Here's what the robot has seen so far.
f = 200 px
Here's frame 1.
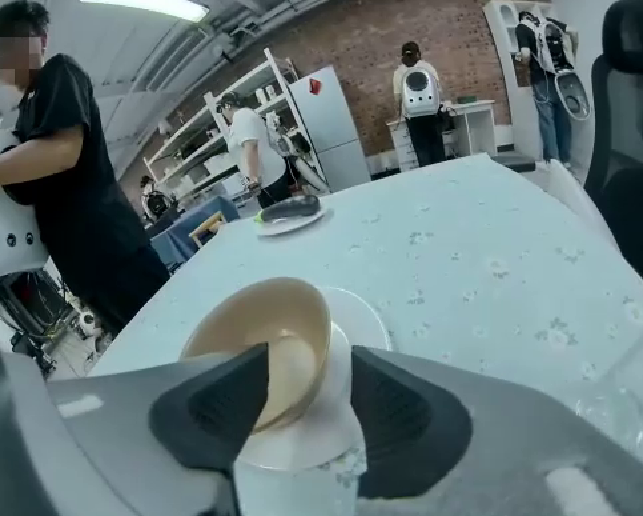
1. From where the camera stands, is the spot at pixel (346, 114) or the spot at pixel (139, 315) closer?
the spot at pixel (139, 315)
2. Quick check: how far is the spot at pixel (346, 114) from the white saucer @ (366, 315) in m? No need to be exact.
~2.3 m
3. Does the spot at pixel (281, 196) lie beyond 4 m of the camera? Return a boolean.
false
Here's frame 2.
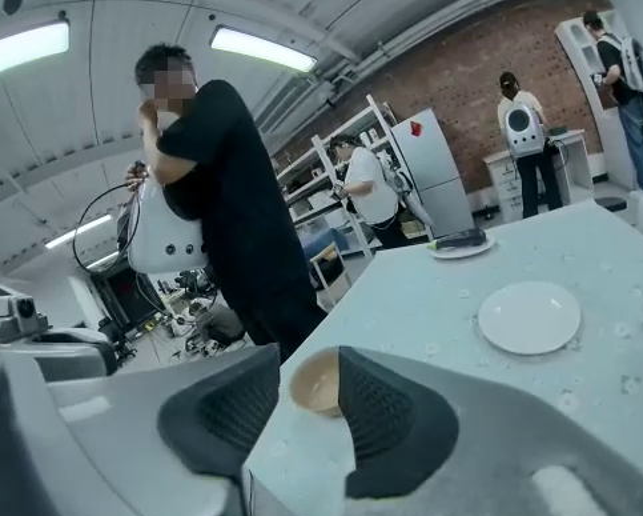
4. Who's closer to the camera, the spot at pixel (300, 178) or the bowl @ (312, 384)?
the bowl @ (312, 384)
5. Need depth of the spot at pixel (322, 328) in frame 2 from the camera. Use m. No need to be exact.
~0.5 m
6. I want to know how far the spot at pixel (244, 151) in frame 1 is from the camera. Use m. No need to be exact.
~1.3 m
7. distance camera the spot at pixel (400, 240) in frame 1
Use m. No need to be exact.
~0.2 m
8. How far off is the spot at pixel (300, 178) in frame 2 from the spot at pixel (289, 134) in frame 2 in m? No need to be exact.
~0.9 m
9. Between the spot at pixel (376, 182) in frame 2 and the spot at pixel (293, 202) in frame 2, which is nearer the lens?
the spot at pixel (376, 182) in frame 2
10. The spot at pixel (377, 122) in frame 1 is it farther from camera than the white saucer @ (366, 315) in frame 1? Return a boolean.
true
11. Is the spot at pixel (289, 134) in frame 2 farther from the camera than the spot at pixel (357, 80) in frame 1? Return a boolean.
true
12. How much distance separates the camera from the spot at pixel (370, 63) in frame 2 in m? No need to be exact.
~2.0 m
